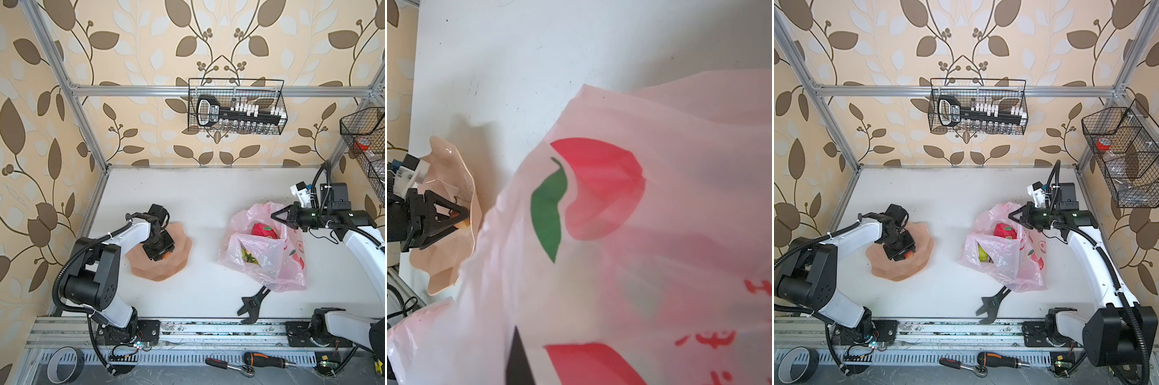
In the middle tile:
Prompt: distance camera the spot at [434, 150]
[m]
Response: The camera sees the spot at [434, 150] at a depth of 0.498 m.

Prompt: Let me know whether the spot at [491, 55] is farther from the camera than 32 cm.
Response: Yes.

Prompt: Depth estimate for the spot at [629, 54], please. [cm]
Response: From the lens, the spot at [629, 54] is about 31.9 cm away.

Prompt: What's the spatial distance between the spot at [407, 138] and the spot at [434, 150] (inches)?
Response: The segment joining the spot at [407, 138] and the spot at [434, 150] has a length of 14.7 in.

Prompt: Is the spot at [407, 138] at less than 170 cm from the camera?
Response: Yes.

